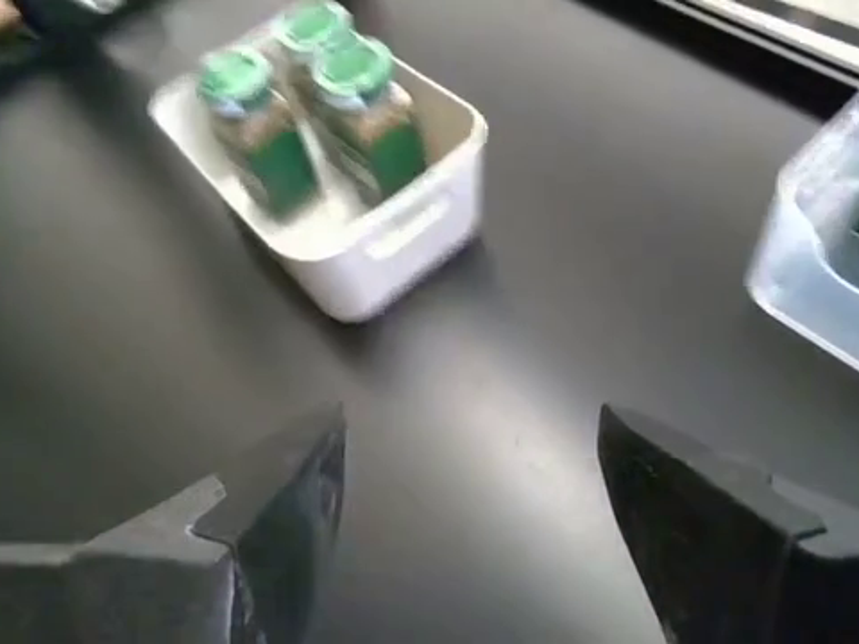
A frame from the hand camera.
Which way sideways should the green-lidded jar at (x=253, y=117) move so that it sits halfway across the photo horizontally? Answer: right
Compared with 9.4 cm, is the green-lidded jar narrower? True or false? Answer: true
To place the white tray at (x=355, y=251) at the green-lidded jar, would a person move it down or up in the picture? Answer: up
